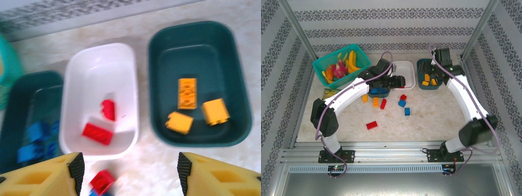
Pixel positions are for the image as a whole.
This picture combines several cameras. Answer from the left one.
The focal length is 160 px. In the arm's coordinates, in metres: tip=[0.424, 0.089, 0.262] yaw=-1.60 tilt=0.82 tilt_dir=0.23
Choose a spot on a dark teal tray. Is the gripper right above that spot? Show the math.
Dark teal tray: at (196, 45)
Spot straight below the gripper: (162, 156)
Error right in the image ≈ 0.094 m
Error up in the image ≈ 0.243 m
Image right, in the arm's axes = (cos(yaw), sin(yaw)) = (cos(-1.60), sin(-1.60)) = (-0.029, -1.000)
Image up, in the arm's axes = (-sin(yaw), cos(yaw)) = (1.000, -0.029)
Move = error right × image right + error up × image up = 0.094 × (-0.029, -1.000) + 0.243 × (1.000, -0.029) = (0.240, -0.101) m
Goal = tip + move = (0.424, 0.089) + (0.240, -0.101) = (0.664, -0.012) m
Length of the move = √(0.240² + (-0.101)²) = 0.260 m
Lined up (within 0.02 m)? 0.260 ≥ 0.02, so no
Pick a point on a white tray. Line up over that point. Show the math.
White tray: at (97, 65)
Spot straight below the gripper: (162, 156)
Error right in the image ≈ -0.150 m
Error up in the image ≈ 0.222 m
Image right, in the arm's axes = (cos(yaw), sin(yaw)) = (cos(-1.60), sin(-1.60)) = (-0.029, -1.000)
Image up, in the arm's axes = (-sin(yaw), cos(yaw)) = (1.000, -0.029)
Move = error right × image right + error up × image up = -0.150 × (-0.029, -1.000) + 0.222 × (1.000, -0.029) = (0.226, 0.144) m
Goal = tip + move = (0.424, 0.089) + (0.226, 0.144) = (0.650, 0.233) m
Length of the move = √(0.226² + 0.144²) = 0.268 m
Lined up already (within 0.02 m)? 0.268 ≥ 0.02, so no
